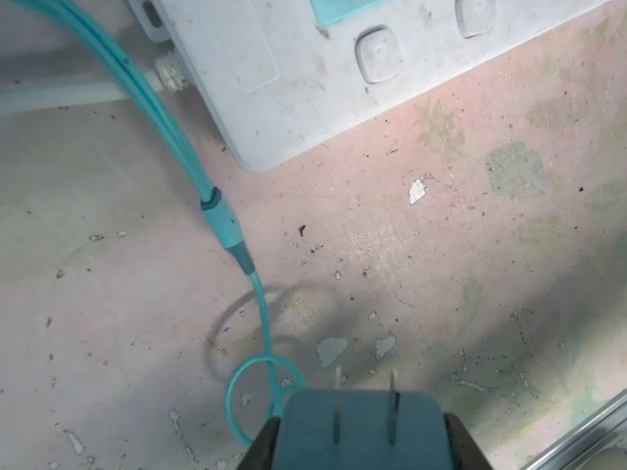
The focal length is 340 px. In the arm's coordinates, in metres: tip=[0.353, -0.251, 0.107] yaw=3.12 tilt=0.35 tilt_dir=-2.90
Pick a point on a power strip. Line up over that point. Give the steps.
Power strip: at (326, 8)
Going straight down, the gripper lands at: (303, 269)
Error right in the picture ~ 0.008 m
Error up in the picture ~ 0.103 m
Picture right, in the arm's axes = (cos(yaw), sin(yaw)) = (cos(3.12), sin(3.12)) = (-1.000, 0.022)
Picture up, in the arm's axes = (-sin(yaw), cos(yaw)) = (-0.022, -1.000)
Move = error right * picture right + error up * picture up = 0.008 * (-1.000, 0.022) + 0.103 * (-0.022, -1.000) = (-0.010, -0.103) m
Target = tip + move = (0.353, -0.251) + (-0.010, -0.103) = (0.343, -0.354) m
Distance to move = sqrt((-0.010)**2 + (-0.103)**2) = 0.103 m
Already lined up (within 0.02 m)? 0.103 >= 0.02, so no
